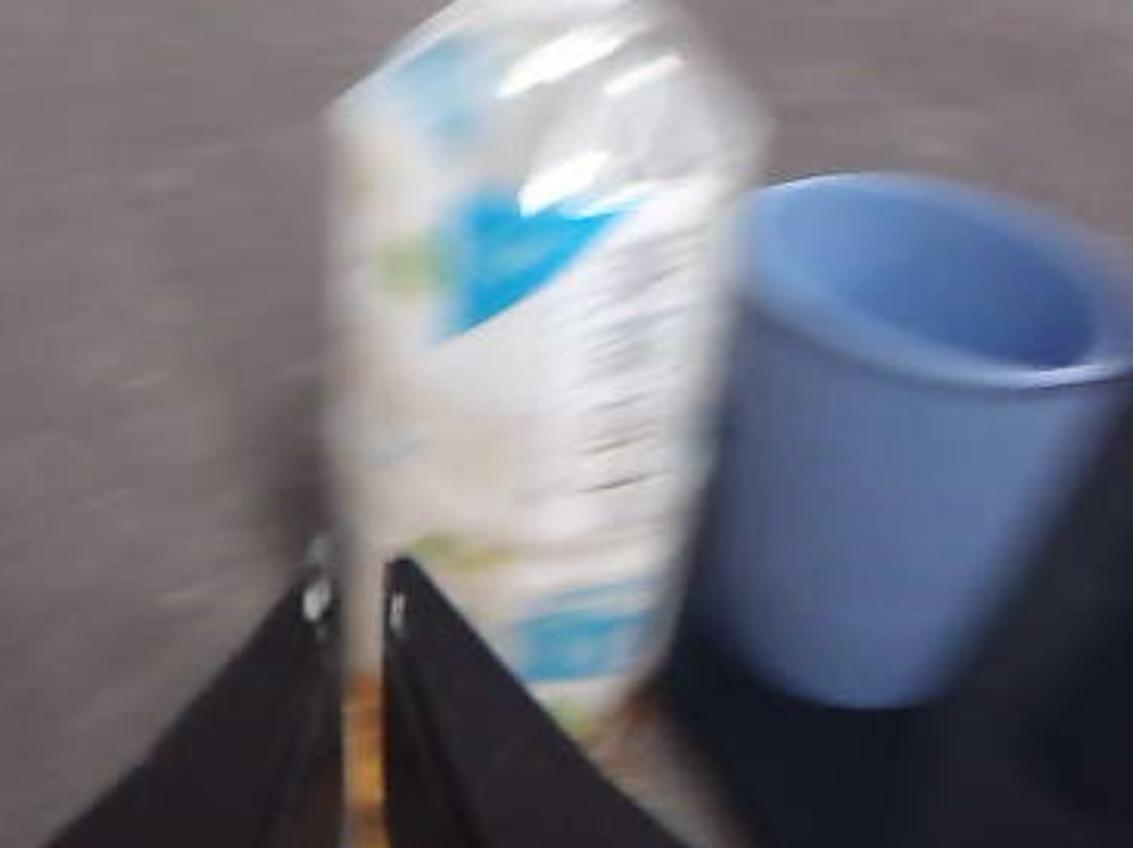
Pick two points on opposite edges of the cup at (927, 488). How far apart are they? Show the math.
Real size: about 12.4 cm
Endpoints: (899, 704), (968, 188)
Size in the image = sqrt((968 - 899)^2 + (704 - 188)^2) = 521 px
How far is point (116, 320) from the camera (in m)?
0.468
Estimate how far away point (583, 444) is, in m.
0.239
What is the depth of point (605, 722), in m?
0.277
